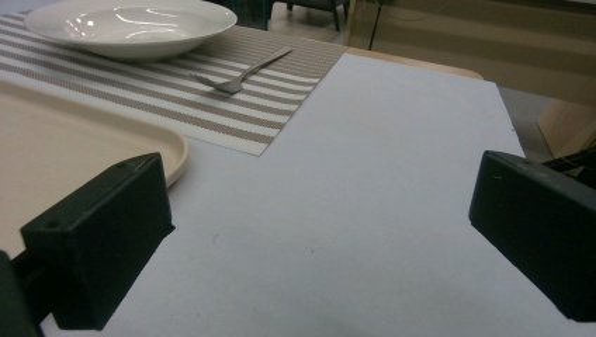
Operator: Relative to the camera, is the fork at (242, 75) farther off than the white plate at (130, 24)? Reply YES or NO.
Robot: NO
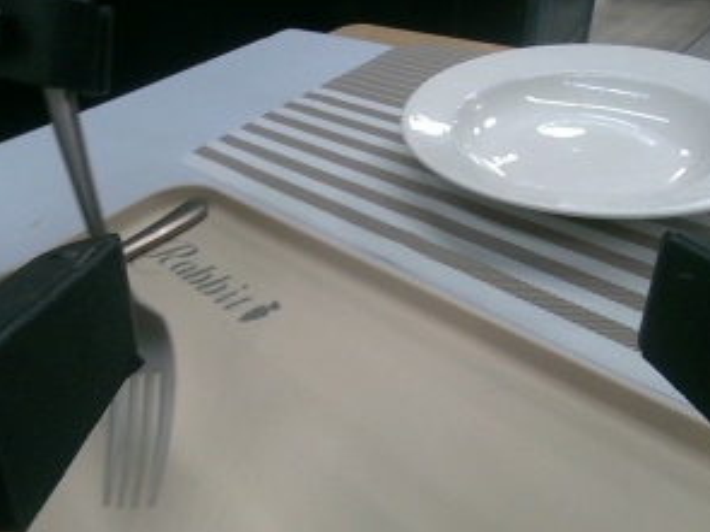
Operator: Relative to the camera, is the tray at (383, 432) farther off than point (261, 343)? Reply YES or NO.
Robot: NO
